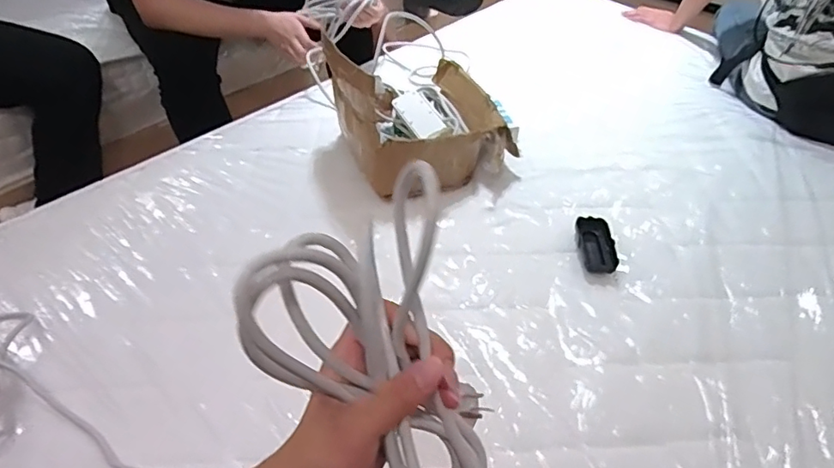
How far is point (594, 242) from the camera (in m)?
0.839
